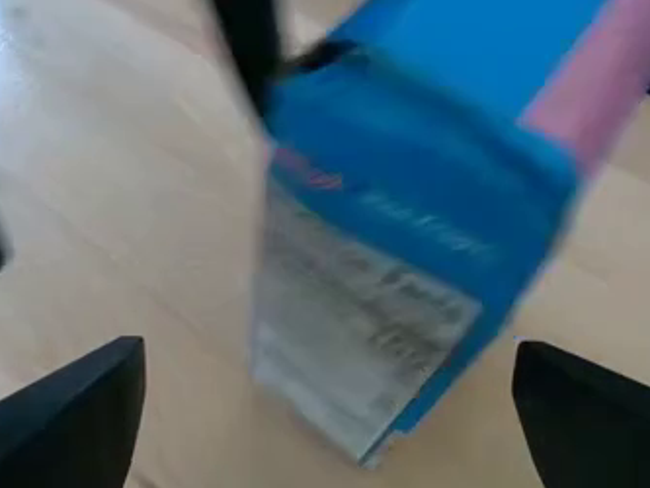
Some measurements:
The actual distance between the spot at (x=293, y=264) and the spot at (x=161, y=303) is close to 11 centimeters.
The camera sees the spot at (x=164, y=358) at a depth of 19 centimeters.
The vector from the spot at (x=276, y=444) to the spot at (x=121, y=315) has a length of 6 centimeters.
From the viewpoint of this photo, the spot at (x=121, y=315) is 19 centimeters away.
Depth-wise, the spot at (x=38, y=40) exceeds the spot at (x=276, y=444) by 10 centimeters.
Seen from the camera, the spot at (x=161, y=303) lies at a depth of 20 centimeters.
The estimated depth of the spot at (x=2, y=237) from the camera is 21 centimeters.
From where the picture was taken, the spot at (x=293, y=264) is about 10 centimeters away.
